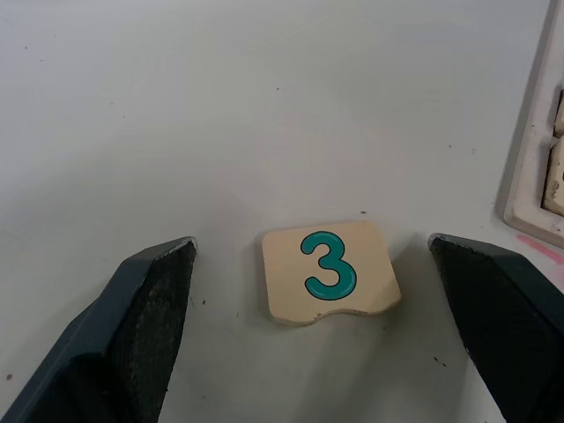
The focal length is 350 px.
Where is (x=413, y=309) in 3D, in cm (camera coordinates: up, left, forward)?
(-2.8, -3.6, 9.7)

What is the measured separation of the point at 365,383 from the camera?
0.087 m

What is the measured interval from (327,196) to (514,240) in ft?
0.202

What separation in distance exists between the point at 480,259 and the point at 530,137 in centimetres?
8.2

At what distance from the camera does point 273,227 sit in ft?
0.364

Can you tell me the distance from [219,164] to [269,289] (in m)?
0.052

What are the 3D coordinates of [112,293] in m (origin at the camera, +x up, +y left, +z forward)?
(-0.016, 0.032, 0.065)

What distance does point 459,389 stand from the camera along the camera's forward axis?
0.086m

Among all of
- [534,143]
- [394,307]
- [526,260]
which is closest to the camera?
[526,260]

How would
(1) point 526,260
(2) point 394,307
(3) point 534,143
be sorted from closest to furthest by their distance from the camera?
(1) point 526,260 → (2) point 394,307 → (3) point 534,143

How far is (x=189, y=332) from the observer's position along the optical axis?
0.304 feet

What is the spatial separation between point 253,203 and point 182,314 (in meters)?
0.042

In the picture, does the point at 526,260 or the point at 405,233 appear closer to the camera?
the point at 526,260

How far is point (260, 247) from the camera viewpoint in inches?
4.22

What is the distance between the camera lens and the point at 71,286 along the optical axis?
0.325 feet

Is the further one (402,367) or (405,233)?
(405,233)

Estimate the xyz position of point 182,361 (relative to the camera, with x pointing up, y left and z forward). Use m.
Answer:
(-0.039, 0.026, 0.089)

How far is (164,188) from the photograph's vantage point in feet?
0.393

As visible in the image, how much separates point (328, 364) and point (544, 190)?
0.310ft

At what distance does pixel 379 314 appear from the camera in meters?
0.096

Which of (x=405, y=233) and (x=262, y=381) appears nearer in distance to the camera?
(x=262, y=381)

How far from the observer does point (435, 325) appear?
0.095m

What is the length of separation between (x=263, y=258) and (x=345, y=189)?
3.8 centimetres
